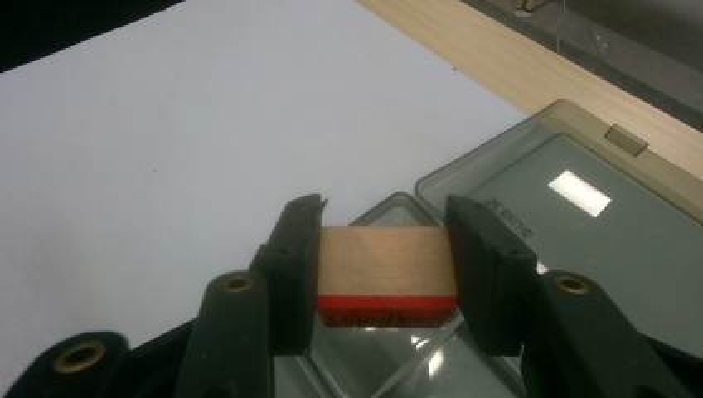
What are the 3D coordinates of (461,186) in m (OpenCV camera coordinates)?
(0.059, -0.007, 0.193)

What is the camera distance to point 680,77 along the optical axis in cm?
122.7

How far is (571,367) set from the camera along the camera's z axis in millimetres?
51

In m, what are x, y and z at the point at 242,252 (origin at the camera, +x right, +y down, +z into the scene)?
(-0.052, 0.026, 0.174)

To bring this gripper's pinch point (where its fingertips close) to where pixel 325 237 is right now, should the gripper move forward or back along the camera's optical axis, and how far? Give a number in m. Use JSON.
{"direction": "back", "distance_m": 0.019}

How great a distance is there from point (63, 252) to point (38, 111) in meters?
0.11

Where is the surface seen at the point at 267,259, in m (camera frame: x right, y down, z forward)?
(-0.016, 0.012, 0.071)

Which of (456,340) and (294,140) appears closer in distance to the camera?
(456,340)

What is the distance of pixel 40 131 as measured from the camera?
0.22 metres

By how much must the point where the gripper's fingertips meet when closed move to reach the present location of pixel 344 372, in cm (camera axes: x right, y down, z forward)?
(-1.2, 6.3, 3.2)

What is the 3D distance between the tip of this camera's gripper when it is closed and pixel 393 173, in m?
0.09

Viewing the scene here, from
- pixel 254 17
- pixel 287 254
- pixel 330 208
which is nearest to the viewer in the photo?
pixel 287 254

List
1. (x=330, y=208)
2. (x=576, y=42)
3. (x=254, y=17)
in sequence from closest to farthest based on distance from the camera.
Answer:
(x=330, y=208)
(x=254, y=17)
(x=576, y=42)

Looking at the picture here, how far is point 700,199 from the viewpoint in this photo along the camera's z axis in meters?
0.19

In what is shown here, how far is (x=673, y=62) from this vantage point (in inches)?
50.02

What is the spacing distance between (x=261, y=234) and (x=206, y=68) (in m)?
0.14

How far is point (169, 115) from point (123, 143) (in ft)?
0.10

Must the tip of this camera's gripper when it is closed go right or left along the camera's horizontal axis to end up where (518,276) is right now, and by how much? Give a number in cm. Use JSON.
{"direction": "right", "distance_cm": 2.4}

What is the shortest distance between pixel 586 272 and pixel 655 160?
0.283 feet

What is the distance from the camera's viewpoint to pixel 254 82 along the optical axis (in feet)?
0.79

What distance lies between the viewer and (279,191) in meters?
0.19

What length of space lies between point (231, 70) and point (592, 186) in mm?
232

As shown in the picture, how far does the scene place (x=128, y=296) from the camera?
0.533 feet

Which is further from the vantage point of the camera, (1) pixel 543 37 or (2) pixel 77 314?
(1) pixel 543 37

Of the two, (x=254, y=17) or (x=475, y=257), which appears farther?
(x=254, y=17)

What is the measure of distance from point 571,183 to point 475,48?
0.491 ft

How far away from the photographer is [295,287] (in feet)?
0.23
